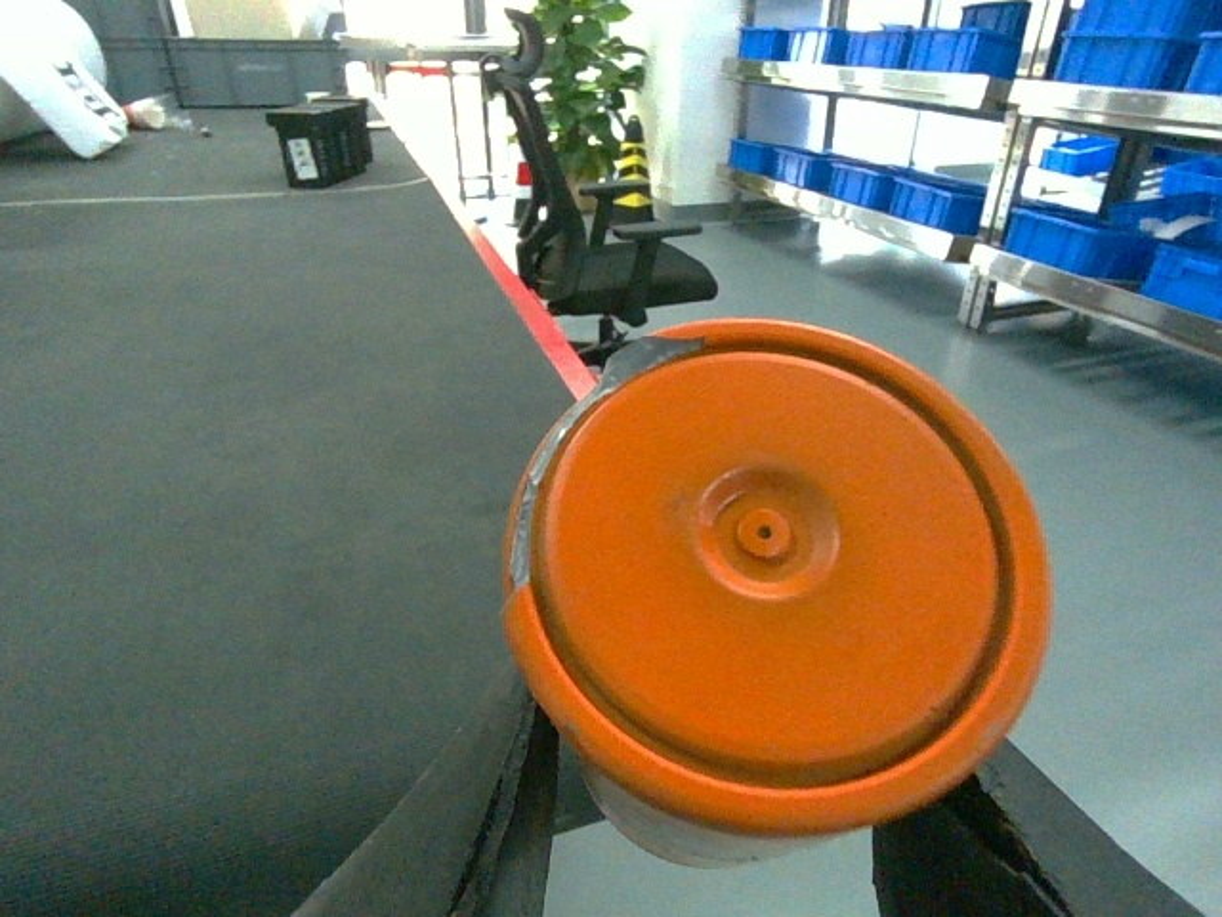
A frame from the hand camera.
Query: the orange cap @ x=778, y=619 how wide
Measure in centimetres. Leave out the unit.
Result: 4.5
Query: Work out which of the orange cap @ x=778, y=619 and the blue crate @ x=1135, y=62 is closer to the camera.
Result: orange cap
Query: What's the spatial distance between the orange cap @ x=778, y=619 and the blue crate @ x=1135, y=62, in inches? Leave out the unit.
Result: 116.0
